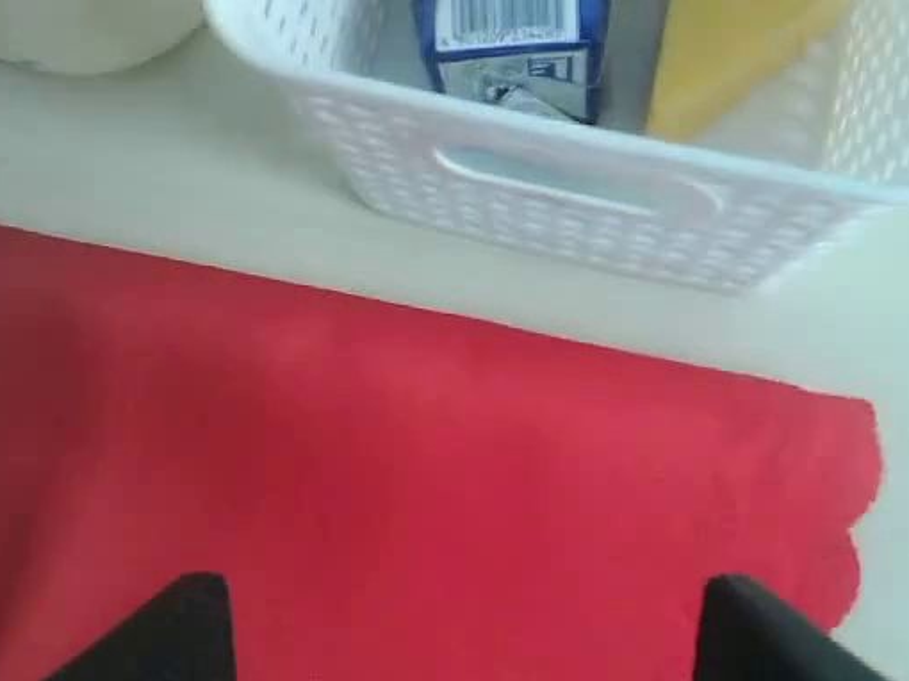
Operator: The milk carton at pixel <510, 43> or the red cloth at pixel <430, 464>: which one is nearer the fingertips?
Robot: the red cloth
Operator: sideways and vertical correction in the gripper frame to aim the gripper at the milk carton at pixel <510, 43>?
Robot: 1.1 cm to the right, then 7.8 cm up
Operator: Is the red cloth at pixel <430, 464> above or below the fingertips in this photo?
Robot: above
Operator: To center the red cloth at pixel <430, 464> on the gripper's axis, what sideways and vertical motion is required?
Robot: 0.9 cm to the left, then 2.4 cm down
